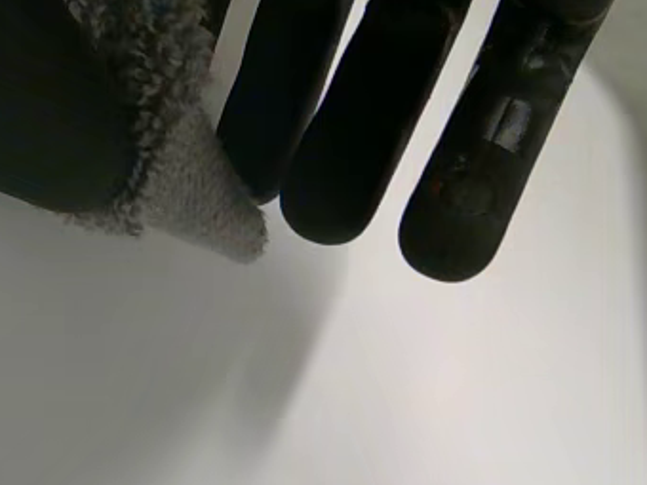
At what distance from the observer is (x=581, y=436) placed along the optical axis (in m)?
0.311

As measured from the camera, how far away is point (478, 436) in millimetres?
257

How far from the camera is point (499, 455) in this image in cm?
26.3

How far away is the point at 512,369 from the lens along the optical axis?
0.289 meters

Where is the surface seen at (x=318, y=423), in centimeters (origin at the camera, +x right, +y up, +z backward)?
(-0.2, -4.9, -20.2)

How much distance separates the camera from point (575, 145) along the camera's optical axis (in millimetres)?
460

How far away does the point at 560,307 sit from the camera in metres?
0.336

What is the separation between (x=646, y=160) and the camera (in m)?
0.672

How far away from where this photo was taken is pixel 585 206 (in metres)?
0.416

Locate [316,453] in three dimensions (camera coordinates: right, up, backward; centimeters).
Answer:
(-0.2, -5.6, -19.8)

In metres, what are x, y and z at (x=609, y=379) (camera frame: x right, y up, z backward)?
(0.125, -0.061, -0.348)

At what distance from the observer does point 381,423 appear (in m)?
0.222
